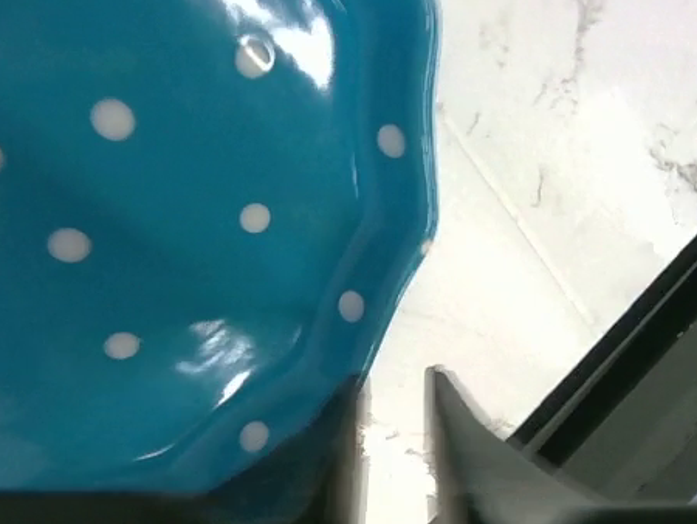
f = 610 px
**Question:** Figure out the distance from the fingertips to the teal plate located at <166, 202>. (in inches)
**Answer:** 2.7 in

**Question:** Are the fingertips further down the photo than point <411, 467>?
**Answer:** no

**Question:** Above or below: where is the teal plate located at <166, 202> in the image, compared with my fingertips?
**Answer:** above

